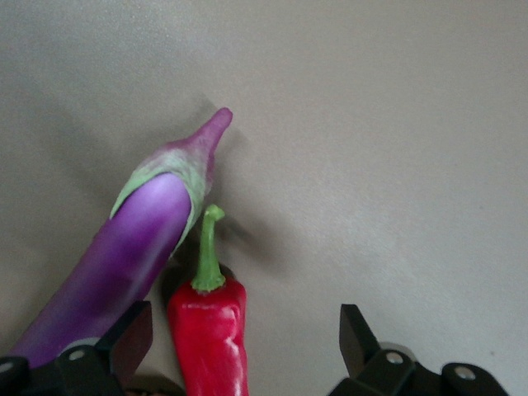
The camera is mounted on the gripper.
### What side-to-side motion aligns the claw with the red chili pepper at x=210, y=338? Reply in plain English.
The lateral move that lines the hand up with the red chili pepper at x=210, y=338 is 18 mm left.

### Where is the eggplant at x=124, y=264 left-right relative to the gripper fingers, and how far? Reply in plain English.
Relative to the jaws, the side-to-side position of the eggplant at x=124, y=264 is 51 mm left.

### Can you tell how far the eggplant at x=124, y=264 is from the camera? Reply in plain English.
The eggplant at x=124, y=264 appears at a camera distance of 137 mm.

### Where does the eggplant at x=124, y=264 lie vertically with respect to the gripper's line of approach, according to the wrist camera? Reply in plain English.
According to the wrist camera, the eggplant at x=124, y=264 sits relative to the claw's center line at 37 mm up.

